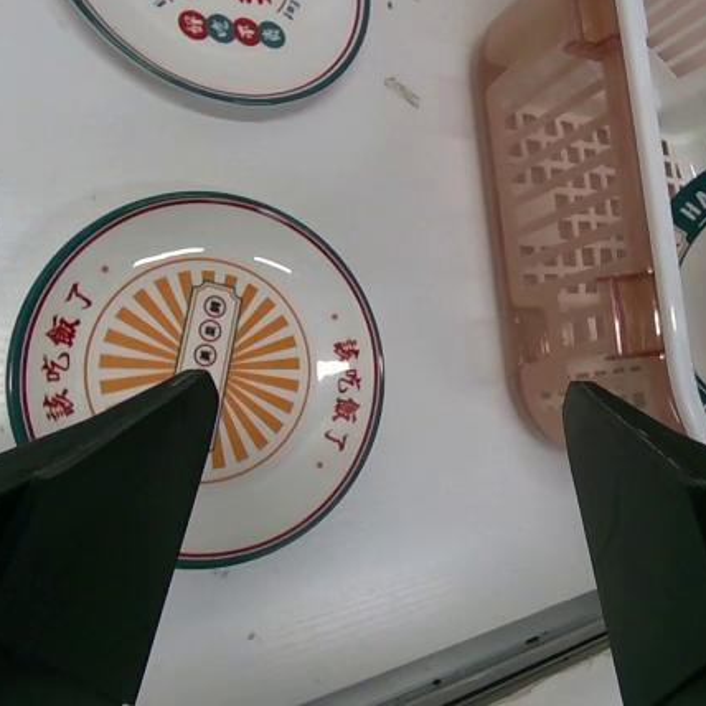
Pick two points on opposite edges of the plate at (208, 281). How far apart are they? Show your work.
True span: about 19.5 cm
Edge pixels: (58, 256), (353, 479)
Span in the image = sqrt((353 - 58)^2 + (479 - 256)^2) = 370 px
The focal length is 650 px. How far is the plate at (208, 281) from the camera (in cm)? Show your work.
Distance from the camera = focal length * true span / span in the image = 650 * 19.5 / 370 = 34.3 cm
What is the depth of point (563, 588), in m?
0.481
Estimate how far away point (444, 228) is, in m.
0.467
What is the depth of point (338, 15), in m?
0.435
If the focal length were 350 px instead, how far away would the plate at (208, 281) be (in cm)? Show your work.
Distance from the camera = focal length * true span / span in the image = 350 * 19.5 / 370 = 18.4 cm
